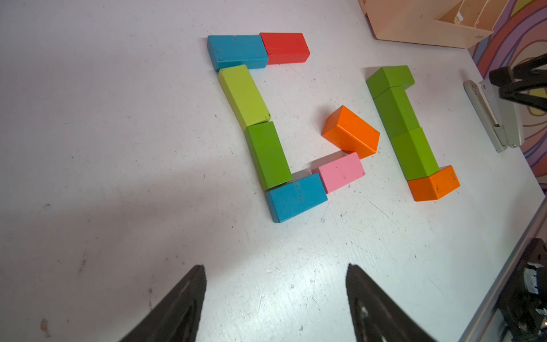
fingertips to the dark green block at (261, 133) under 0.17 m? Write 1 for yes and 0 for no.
1
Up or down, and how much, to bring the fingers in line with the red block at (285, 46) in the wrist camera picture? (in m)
0.106 m up
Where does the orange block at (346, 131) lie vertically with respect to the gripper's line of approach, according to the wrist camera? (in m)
0.026 m up
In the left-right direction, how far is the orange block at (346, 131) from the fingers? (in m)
0.080 m to the right
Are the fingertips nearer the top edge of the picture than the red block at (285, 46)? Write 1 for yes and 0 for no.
0
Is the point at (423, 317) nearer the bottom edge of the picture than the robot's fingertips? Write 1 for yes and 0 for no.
1
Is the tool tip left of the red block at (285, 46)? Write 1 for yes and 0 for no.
1
